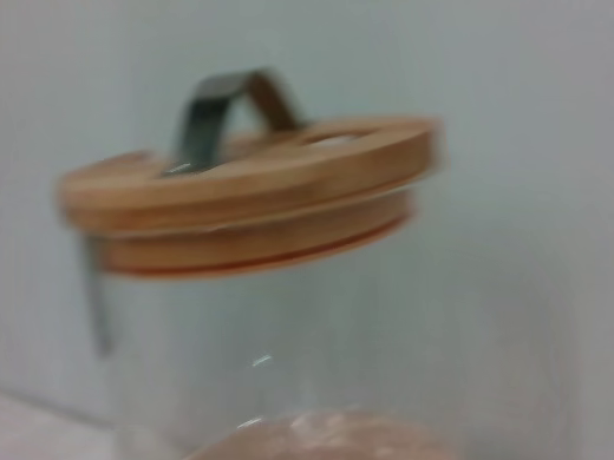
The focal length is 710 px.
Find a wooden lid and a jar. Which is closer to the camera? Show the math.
Wooden lid: pixel (262, 184), depth ≈ 25.3 cm
Jar: pixel (281, 346), depth ≈ 54.4 cm
Compare the depths: 25.3 < 54.4
Closer to the camera: wooden lid
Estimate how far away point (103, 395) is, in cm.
73.3
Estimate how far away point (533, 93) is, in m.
0.376
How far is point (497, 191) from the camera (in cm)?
40.6
